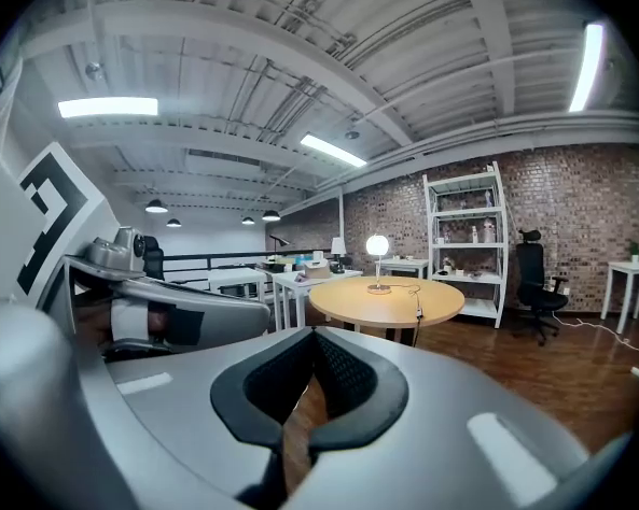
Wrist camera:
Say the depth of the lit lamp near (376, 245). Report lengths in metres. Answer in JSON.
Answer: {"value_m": 0.910}
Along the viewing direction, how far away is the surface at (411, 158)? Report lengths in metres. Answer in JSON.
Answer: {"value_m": 2.558}
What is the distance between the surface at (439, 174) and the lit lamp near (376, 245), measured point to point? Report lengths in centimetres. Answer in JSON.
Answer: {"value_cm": 250.8}
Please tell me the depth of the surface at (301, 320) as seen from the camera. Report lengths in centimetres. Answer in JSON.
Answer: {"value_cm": 131.0}
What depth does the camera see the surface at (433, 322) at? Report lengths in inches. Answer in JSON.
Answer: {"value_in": 22.4}
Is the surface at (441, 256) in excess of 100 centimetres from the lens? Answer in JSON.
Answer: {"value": true}
